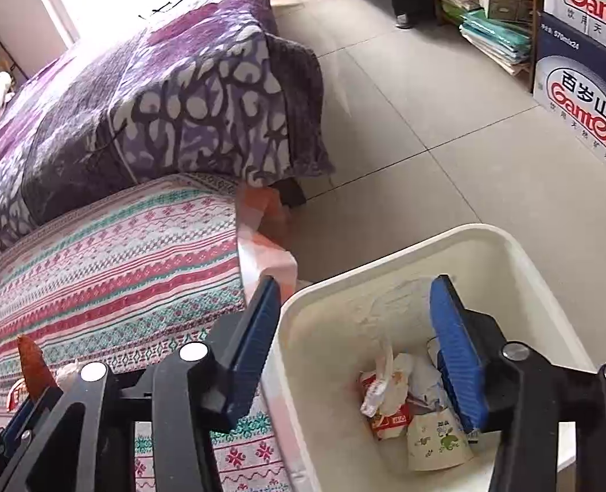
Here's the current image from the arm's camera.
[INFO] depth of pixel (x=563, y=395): 0.059 metres
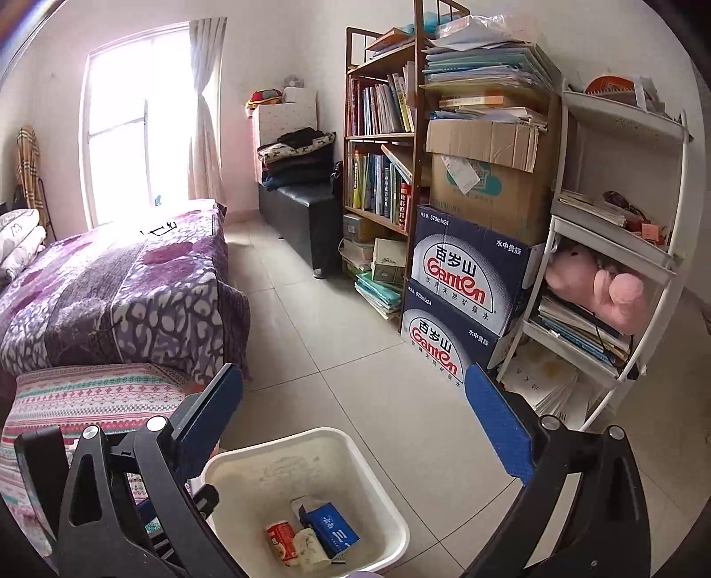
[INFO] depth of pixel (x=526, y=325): 0.536 metres
